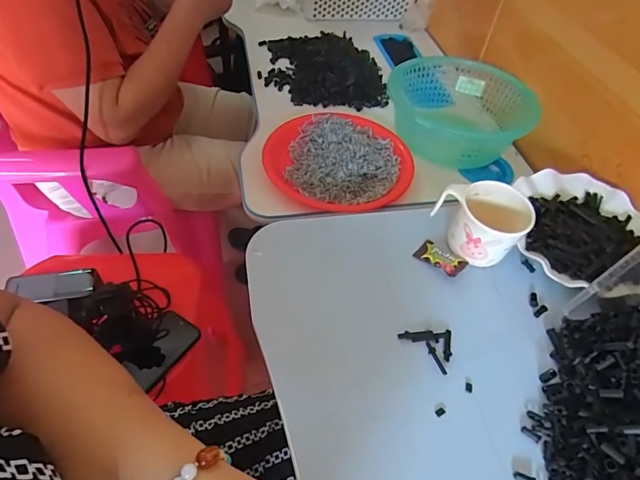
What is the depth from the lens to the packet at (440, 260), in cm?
47.1
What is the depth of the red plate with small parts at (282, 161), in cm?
66.0
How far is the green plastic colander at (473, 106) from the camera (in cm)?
71.0
